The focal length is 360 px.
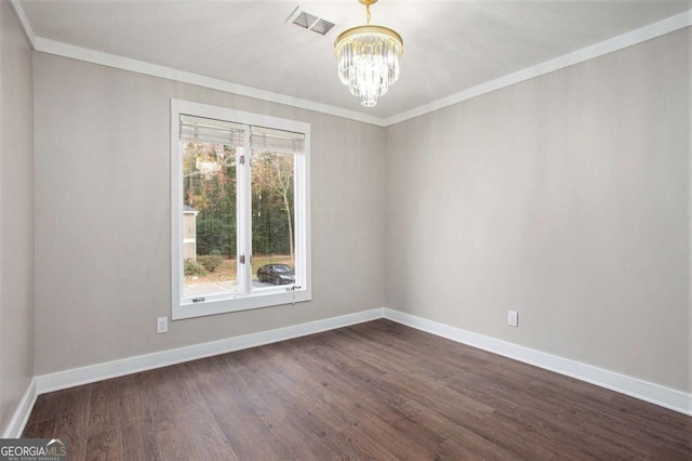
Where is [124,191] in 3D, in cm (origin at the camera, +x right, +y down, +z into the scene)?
(-182, -33, 296)

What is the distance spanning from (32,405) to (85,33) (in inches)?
102

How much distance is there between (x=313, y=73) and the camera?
3242 millimetres

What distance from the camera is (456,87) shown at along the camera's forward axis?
141 inches

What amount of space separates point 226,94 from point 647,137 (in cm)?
347

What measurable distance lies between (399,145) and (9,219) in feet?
12.2

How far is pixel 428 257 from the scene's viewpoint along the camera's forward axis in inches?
162

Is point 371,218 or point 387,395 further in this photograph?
point 371,218

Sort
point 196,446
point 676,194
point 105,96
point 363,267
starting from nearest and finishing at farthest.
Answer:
point 196,446 < point 676,194 < point 105,96 < point 363,267

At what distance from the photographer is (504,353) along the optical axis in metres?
3.36

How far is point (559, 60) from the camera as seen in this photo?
9.66ft

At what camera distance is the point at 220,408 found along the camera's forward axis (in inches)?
95.7

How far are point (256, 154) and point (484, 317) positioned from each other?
283 cm

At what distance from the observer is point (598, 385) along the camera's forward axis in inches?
107

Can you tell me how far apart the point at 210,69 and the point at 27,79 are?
1.27m

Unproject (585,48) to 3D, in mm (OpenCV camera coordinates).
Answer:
(1851, -1408, 2777)

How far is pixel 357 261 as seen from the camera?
447 cm

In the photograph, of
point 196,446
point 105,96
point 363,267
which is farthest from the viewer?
point 363,267

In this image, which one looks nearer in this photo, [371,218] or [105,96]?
[105,96]

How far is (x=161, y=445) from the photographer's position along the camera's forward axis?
2027 millimetres

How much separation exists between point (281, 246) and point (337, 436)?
2.20m

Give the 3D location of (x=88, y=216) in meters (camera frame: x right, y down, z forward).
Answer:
(-2.02, -0.11, 2.81)

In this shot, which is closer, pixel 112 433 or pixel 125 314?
pixel 112 433
